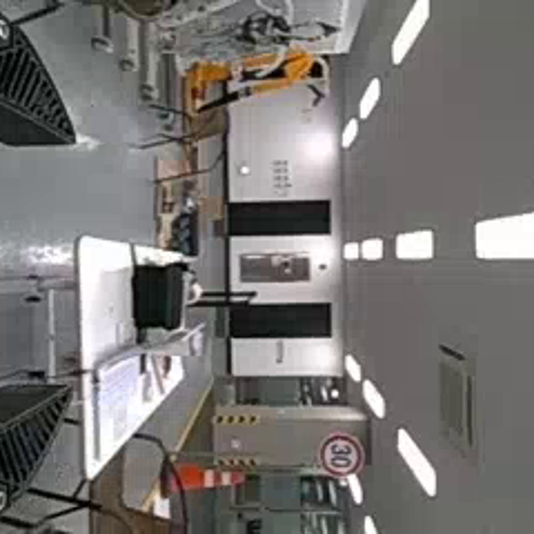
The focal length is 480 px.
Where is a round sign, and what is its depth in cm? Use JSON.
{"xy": [341, 450], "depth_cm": 505.2}
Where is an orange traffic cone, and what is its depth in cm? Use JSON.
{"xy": [201, 479], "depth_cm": 472.4}
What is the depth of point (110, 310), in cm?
135.0
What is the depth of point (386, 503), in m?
6.520
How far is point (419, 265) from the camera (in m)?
5.036
